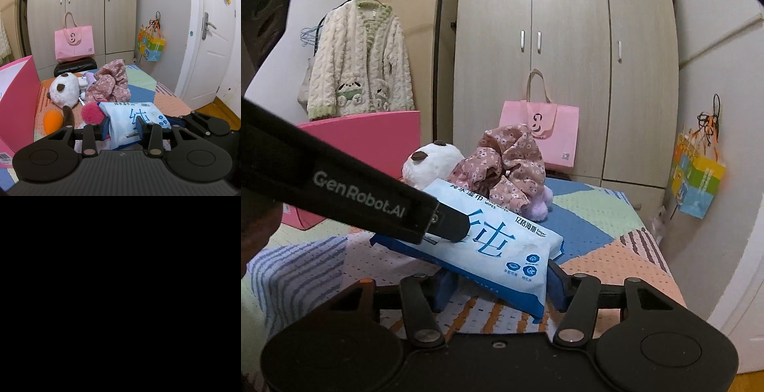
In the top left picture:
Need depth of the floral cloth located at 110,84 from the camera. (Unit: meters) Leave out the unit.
0.20

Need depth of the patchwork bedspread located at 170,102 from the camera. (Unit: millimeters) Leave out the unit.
267

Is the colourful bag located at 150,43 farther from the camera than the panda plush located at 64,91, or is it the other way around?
colourful bag

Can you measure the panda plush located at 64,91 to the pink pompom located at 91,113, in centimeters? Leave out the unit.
8

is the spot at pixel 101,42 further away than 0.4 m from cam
yes

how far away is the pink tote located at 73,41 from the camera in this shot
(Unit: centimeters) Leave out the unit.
74

